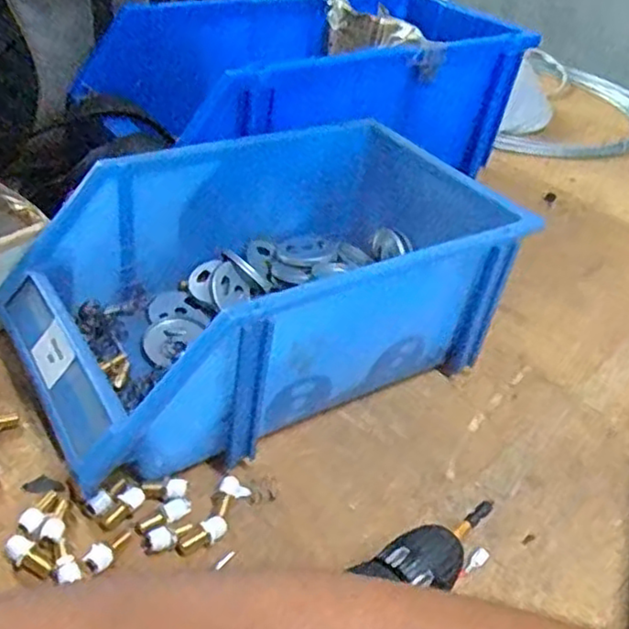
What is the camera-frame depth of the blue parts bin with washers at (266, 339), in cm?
48.7
